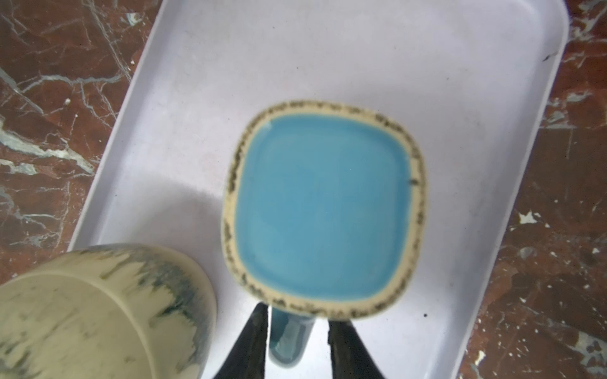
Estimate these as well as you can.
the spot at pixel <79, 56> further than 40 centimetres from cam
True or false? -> False.
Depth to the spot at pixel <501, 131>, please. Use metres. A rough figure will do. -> 0.15 metres.
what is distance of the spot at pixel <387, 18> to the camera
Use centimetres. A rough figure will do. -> 16 centimetres.
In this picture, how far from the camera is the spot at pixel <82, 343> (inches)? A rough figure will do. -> 3 inches.
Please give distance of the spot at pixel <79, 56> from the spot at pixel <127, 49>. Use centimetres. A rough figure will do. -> 4 centimetres.
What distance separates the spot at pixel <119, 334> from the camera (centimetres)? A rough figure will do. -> 8 centimetres.
